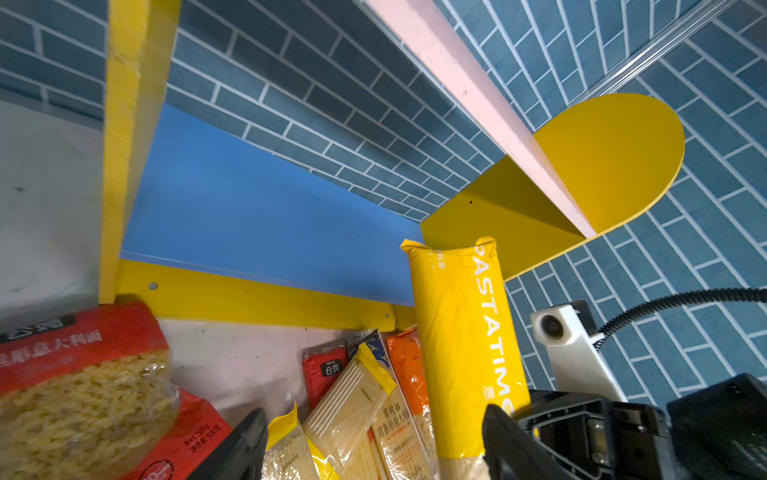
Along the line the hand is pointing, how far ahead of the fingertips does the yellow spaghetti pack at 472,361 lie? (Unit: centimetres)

8.1 cm

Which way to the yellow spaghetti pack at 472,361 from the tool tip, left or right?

Right

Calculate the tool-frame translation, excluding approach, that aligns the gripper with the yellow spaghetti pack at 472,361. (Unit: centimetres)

7.4 cm right and 5.9 cm down

